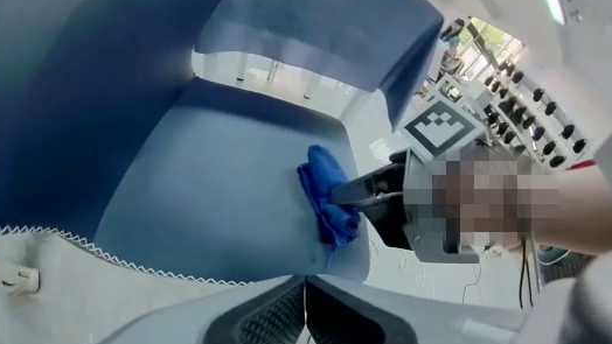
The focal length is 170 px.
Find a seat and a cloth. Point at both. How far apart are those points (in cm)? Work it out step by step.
Seat: pixel (210, 188), depth ≈ 22.2 cm
Cloth: pixel (326, 197), depth ≈ 24.4 cm
Offset in the image plane ≈ 15.8 cm
Depth offset = 24.4 − 22.2 = 2.2 cm
Straight-line distance = √(offset in the image plane² + depth offset²) = √(15.8² + 2.2²) = 16.0 cm
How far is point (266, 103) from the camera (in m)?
0.356
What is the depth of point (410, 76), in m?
0.416
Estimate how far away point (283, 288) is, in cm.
8.7
